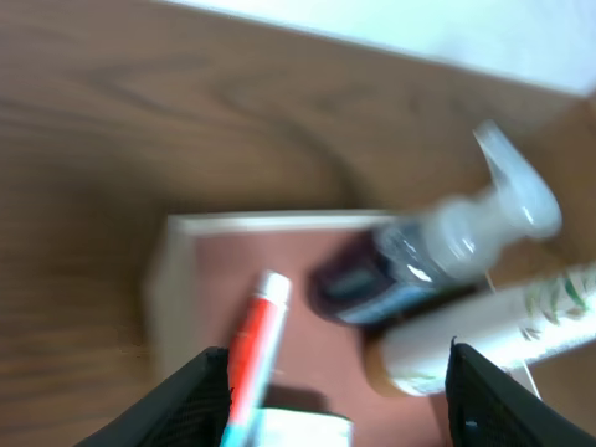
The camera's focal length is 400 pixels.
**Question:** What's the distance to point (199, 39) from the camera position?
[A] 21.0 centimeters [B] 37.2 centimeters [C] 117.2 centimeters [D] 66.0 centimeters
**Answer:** [B] 37.2 centimeters

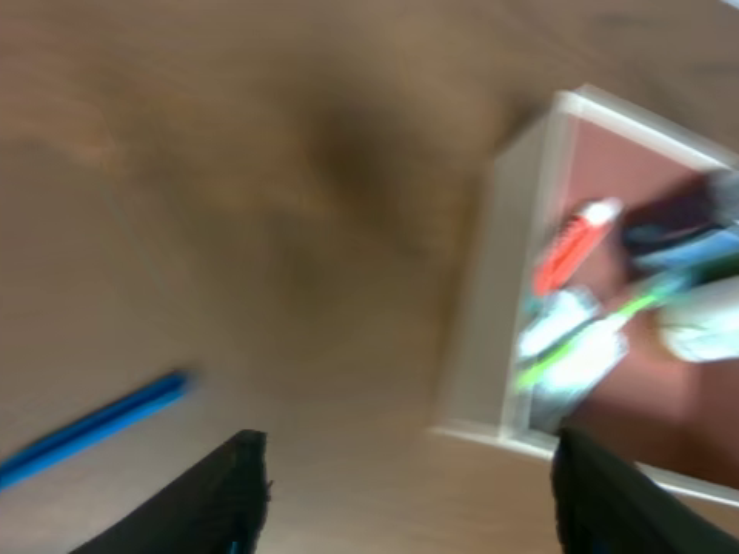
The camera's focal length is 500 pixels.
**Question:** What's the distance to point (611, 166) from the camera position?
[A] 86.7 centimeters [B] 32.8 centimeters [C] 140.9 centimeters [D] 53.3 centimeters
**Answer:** [B] 32.8 centimeters

